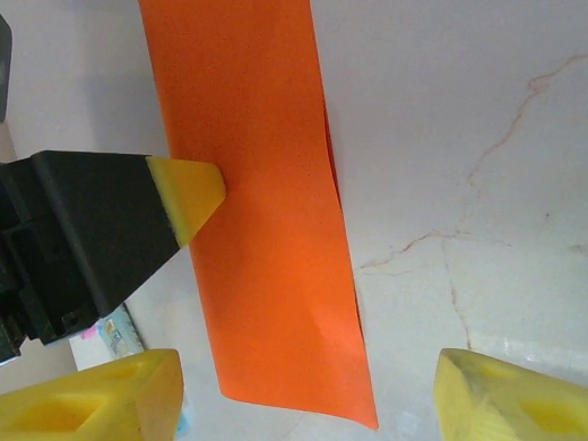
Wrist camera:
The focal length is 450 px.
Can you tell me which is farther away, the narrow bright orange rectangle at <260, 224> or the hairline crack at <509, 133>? The narrow bright orange rectangle is further.
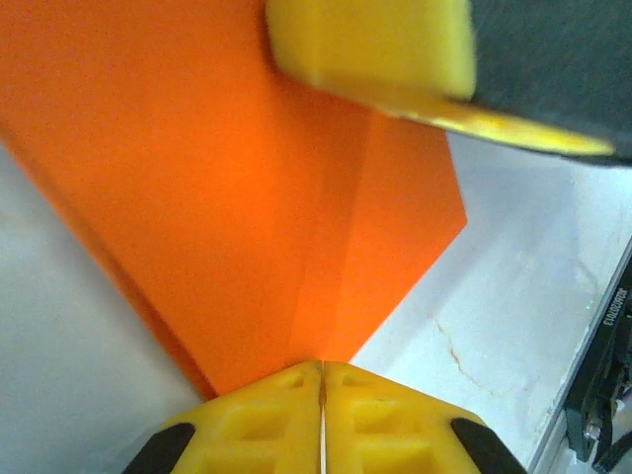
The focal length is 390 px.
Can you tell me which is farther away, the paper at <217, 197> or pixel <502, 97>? The paper at <217, 197> is further.
